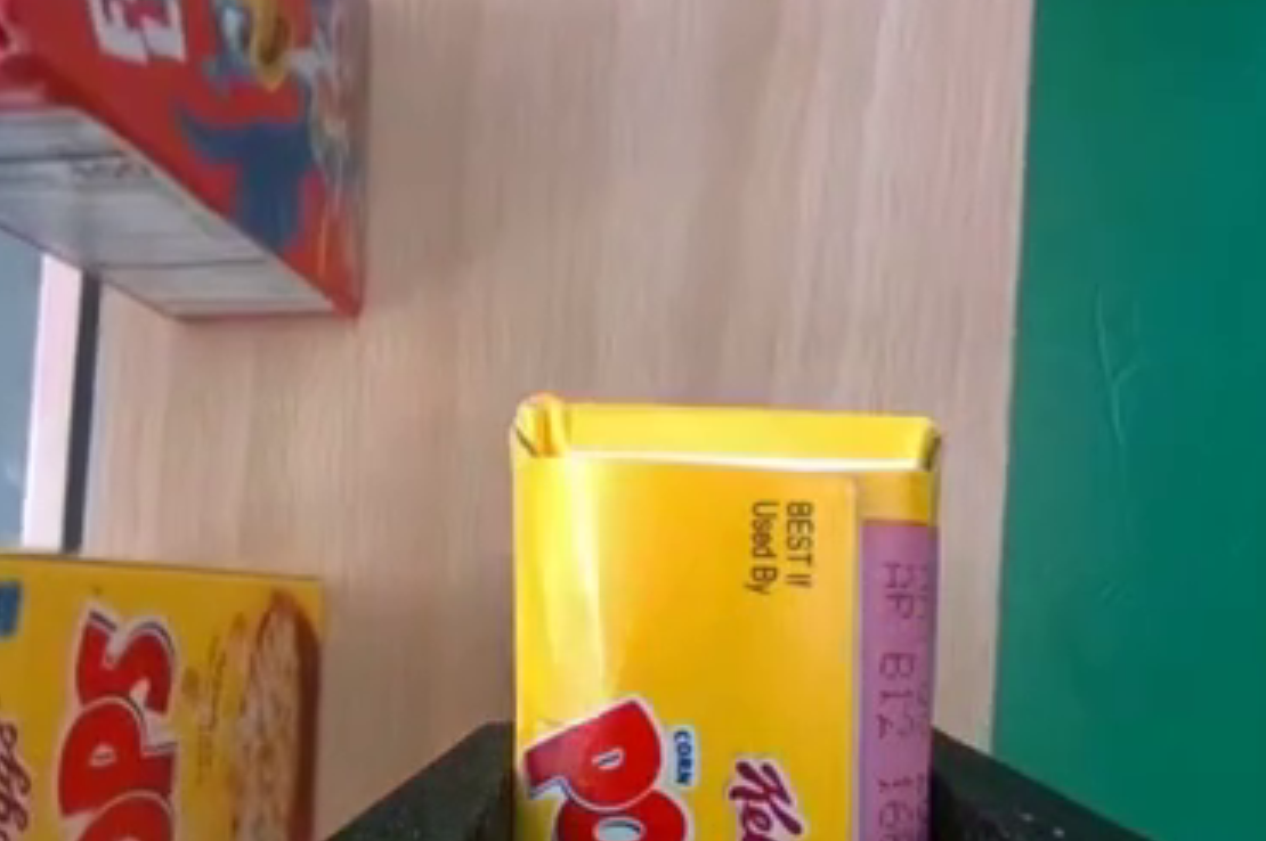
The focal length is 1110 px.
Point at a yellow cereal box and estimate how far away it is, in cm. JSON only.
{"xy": [723, 528], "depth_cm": 8.6}
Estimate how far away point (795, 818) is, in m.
0.084
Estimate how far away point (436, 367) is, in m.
0.234
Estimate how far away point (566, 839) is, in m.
0.087
